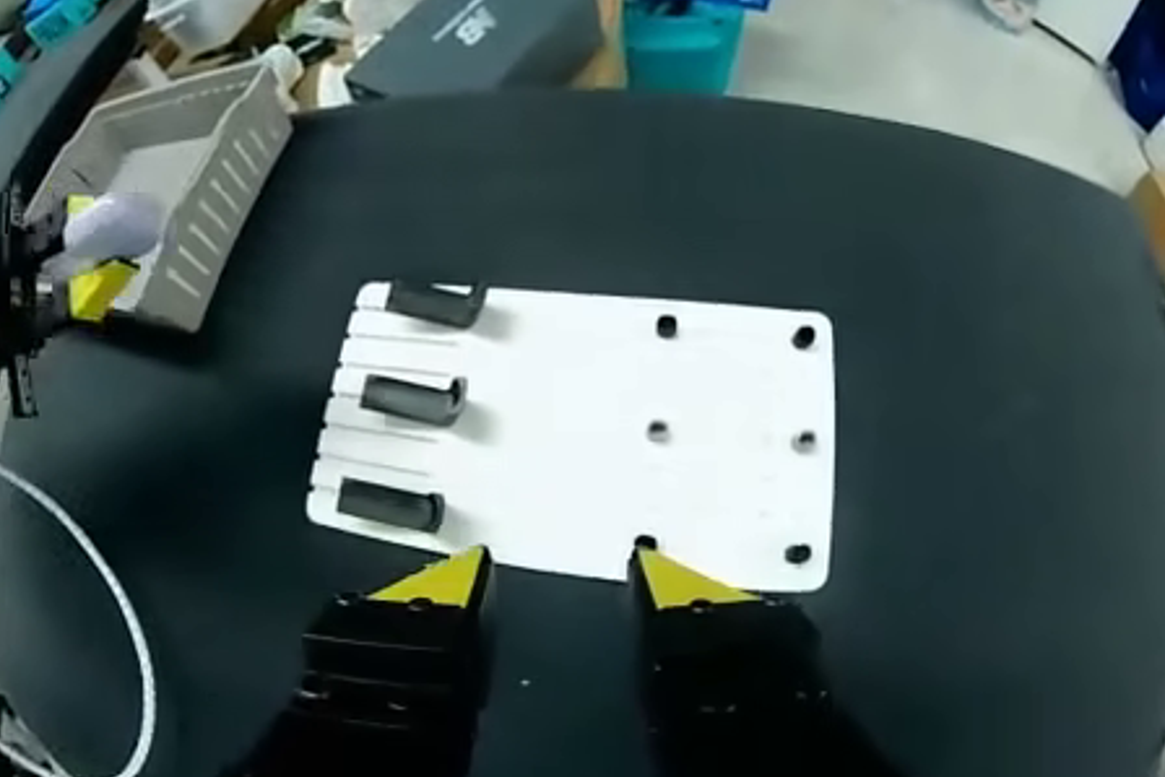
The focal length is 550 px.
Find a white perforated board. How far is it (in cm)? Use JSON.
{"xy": [547, 471], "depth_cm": 28.9}
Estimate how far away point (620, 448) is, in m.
0.29
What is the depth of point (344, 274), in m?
0.37
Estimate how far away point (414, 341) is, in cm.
32.9
